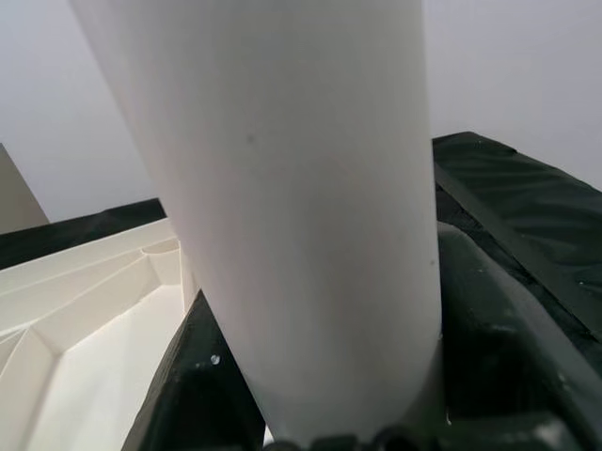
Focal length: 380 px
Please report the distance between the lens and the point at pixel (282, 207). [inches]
2.1

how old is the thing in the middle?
can't tell from the photo

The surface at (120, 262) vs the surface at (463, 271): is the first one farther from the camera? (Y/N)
Y

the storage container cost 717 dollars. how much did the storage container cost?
it cost 717 dollars.

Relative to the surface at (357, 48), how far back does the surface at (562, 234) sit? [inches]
9.8

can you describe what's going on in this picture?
a big, smooth, pale grey rounded object fills the middle of the view, right up close to the camera, with dark gripper parts around its lower end. there's a white tray-like container on the left and black material on the right. a plain pale wall is behind it all.

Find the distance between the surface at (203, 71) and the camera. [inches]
1.8

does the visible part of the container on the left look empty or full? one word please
empty

